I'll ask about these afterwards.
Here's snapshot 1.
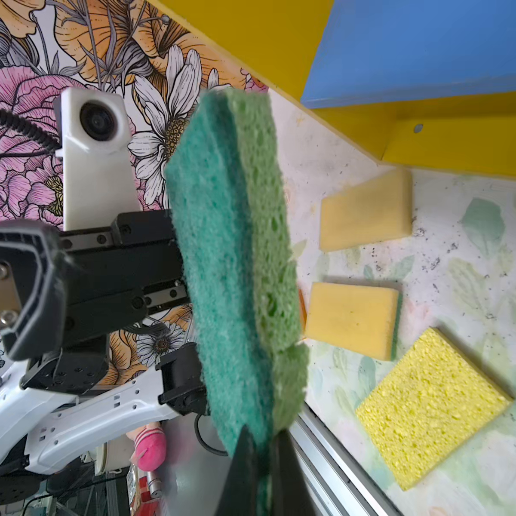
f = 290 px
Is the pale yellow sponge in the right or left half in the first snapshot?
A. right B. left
A. right
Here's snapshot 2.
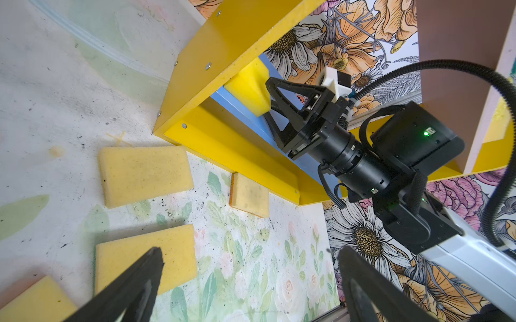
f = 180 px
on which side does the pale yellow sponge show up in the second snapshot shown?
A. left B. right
A. left
